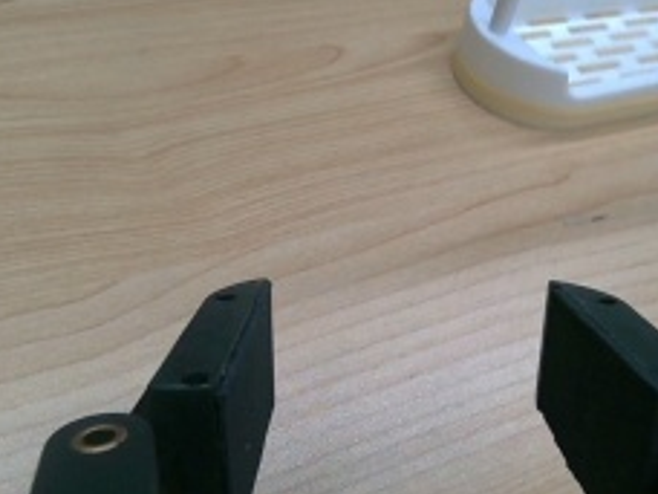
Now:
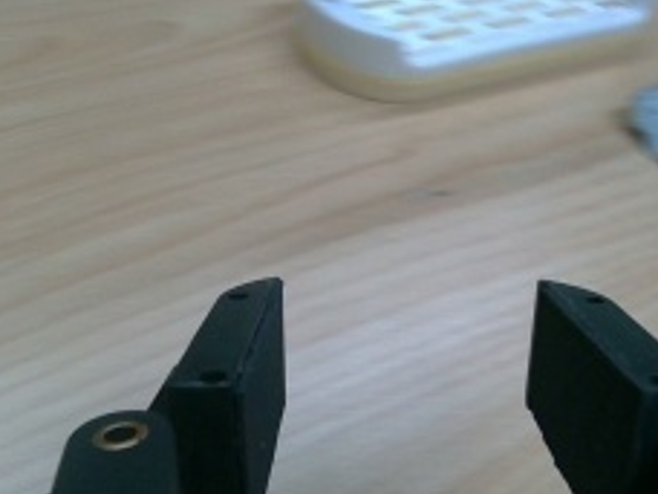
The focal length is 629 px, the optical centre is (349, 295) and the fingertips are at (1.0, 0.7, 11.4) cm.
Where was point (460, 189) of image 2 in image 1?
[616, 215]
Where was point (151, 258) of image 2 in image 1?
[340, 262]
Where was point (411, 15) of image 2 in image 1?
[565, 48]
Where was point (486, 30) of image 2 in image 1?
[635, 64]
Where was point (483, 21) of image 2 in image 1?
[633, 56]
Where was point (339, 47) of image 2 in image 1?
[501, 75]
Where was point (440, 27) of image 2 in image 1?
[591, 60]
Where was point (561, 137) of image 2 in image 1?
out of view
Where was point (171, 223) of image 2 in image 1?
[355, 231]
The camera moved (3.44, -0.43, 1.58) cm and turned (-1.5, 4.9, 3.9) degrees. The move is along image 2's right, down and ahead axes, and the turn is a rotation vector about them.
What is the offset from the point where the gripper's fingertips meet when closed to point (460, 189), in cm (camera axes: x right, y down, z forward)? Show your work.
Same point in image 1: (616, 215)
Lens distortion: small
Without the rotation = (616, 215) rotated by (1.5, -4.9, -3.9) degrees = (549, 185)
Disparity in x = 549 - 460 = 89 px
Pixels from centre = 549 - 349 = 200 px
Depth = (focal length · move right - pixels from centre · move ahead) / disparity = (629 · 3.44 - 200 · 1.58) / 89 = (2163.76 - 316) / 89 = 1847.76 / 89 = 20.8 cm
Right of the camera = (x - centre x) · depth / focal length = (460 - 349) · 20.8 / 629 = 3.7 cm
Down from the camera = (y - centre y) · depth / focal length = (189 - 295) · 20.8 / 629 = -3.5 cm
From the fingertips = (right, down, depth) - fingertips = (3.7, -3.5, 20.8) - (1.0, 0.7, 11.4) = (2.7, -4.2, 9.4) cm
Would closing now pinch that exact spot? no
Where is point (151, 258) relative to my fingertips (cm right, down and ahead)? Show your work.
Same point in image 1: (340, 262)
Lens distortion: small
Without the rotation = (340, 262) rotated by (1.5, -4.9, -3.9) degrees = (283, 248)
Disparity in x = 283 - 151 = 132 px
Pixels from centre = 283 - 349 = -66 px
Depth = (focal length · move right - pixels from centre · move ahead) / disparity = (629 · 3.44 - (-66) · 1.58) / 132 = (2163.76 - (-104.28)) / 132 = 2268.04 / 132 = 17.2 cm
Right of the camera = (x - centre x) · depth / focal length = (151 - 349) · 17.2 / 629 = -5.4 cm
Down from the camera = (y - centre y) · depth / focal length = (258 - 295) · 17.2 / 629 = -1.0 cm
From the fingertips = (right, down, depth) - fingertips = (-5.4, -1.0, 17.2) - (1.0, 0.7, 11.4) = (-6.4, -1.7, 5.8) cm
Would closing now pinch that exact spot? no
